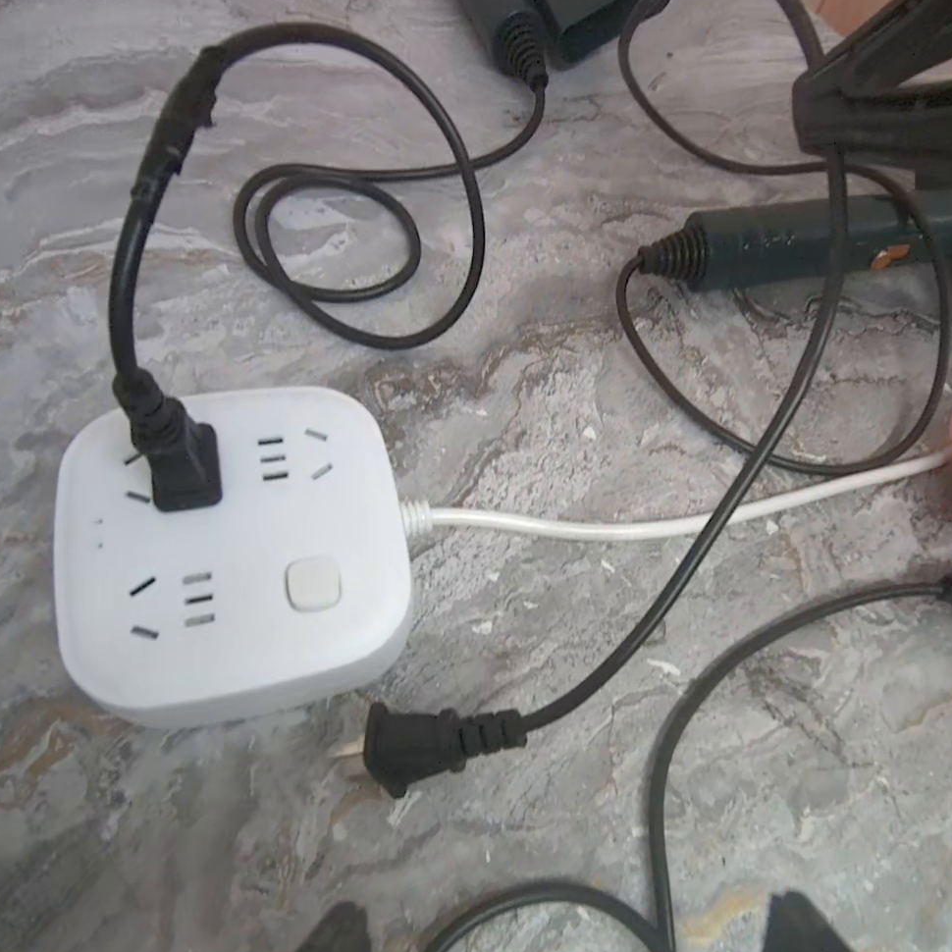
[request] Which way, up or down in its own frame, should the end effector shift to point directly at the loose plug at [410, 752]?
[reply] Down.
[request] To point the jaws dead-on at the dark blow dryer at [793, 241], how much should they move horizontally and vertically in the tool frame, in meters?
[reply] Right: 0.106 m, up: 0.070 m.
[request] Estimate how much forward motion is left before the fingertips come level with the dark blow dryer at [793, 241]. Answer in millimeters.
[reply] About 276 mm.
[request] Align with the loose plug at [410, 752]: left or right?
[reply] Left.
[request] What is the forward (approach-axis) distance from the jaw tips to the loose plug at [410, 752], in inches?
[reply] About 3.4 in.
